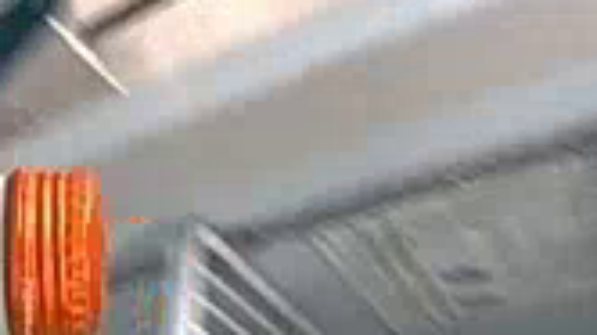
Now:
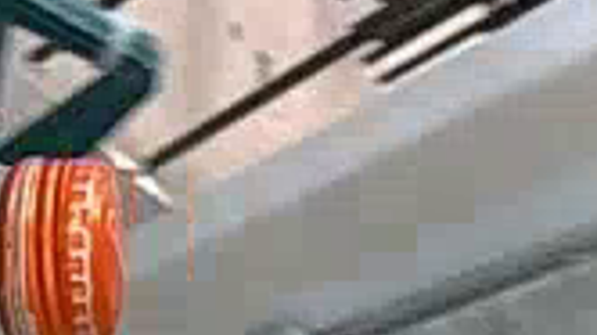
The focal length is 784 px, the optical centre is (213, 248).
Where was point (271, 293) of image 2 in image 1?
[183, 192]
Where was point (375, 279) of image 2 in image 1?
[280, 186]
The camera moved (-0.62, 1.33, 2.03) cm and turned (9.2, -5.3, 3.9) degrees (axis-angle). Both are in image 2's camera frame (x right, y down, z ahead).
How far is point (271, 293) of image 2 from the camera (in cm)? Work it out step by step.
Same point in image 1: (183, 192)
Lens distortion: small
Corrected for the turn = (183, 192) rotated by (-9.2, 5.3, -3.9) degrees = (256, 318)
Disparity in y = 318 - 293 = 25 px
Pixels from centre = 318 - 248 = 70 px
Depth = (focal length · move down - pixels from centre · move ahead) / disparity = (784 · 1.33 - 70 · 2.03) / 25 = (1042.72 - 142.1) / 25 = 900.62 / 25 = 36.0 cm
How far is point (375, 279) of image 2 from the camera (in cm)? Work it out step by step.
Same point in image 1: (280, 186)
Lens distortion: small
Corrected for the turn = (280, 186) rotated by (-9.2, 5.3, -3.9) degrees = (354, 305)
Disparity in y = 305 - 279 = 26 px
Pixels from centre = 305 - 248 = 57 px
Depth = (focal length · move down - pixels from centre · move ahead) / disparity = (784 · 1.33 - 57 · 2.03) / 26 = (1042.72 - 115.71) / 26 = 927.01 / 26 = 35.7 cm
